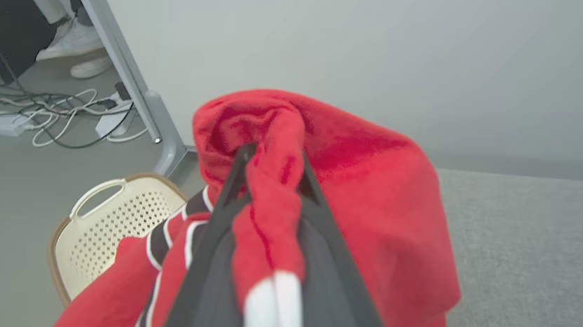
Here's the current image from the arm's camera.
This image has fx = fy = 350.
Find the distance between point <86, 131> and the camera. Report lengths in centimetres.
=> Somewhere near 107.8 cm.
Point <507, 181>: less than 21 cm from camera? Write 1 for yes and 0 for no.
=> 0
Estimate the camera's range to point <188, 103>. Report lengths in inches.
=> The camera is 29.8 in from point <188, 103>.
